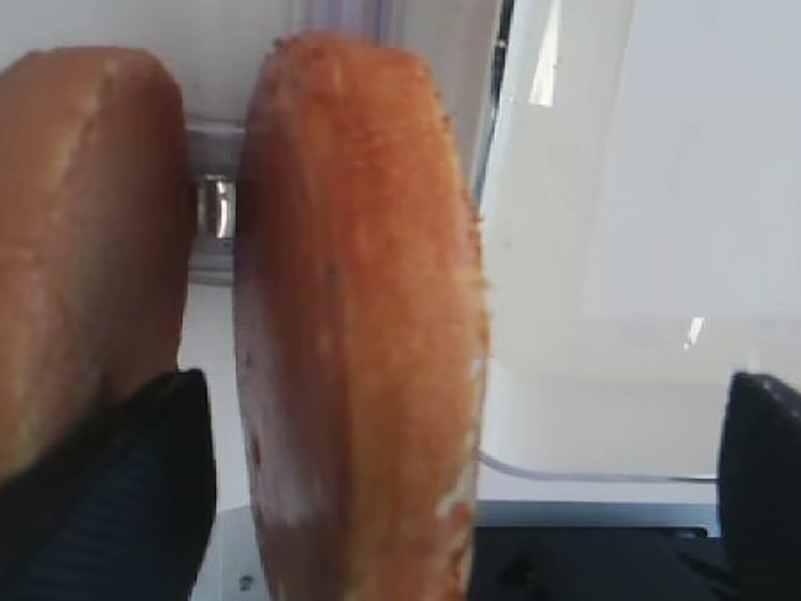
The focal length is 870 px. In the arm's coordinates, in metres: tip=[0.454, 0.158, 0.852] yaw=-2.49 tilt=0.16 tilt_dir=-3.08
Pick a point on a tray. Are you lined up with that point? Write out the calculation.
Tray: pixel (777, 87)
Where the gripper would land: (466, 408)
Offset right in the picture ≈ 0.077 m
Offset up in the picture ≈ 0.019 m
Picture right, in the arm's axes = (cos(yaw), sin(yaw)) = (cos(-2.49), sin(-2.49)) = (-0.795, -0.606)
Picture up, in the arm's axes = (-sin(yaw), cos(yaw)) = (0.606, -0.795)
Move = offset right × picture right + offset up × picture up = 0.077 × (-0.795, -0.606) + 0.019 × (0.606, -0.795) = (-0.050, -0.062) m
Goal = tip + move = (0.454, 0.158) + (-0.050, -0.062) = (0.404, 0.096) m
Length of the move = √((-0.050)² + (-0.062)²) = 0.080 m
Lined up (within 0.02 m)? 0.080 ≥ 0.02, so no
